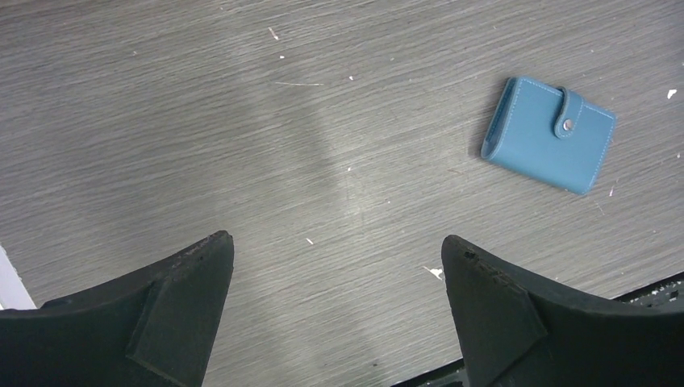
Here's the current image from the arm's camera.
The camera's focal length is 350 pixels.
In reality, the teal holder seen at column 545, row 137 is 10.6 cm wide.
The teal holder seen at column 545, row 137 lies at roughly 28.9 cm from the camera.
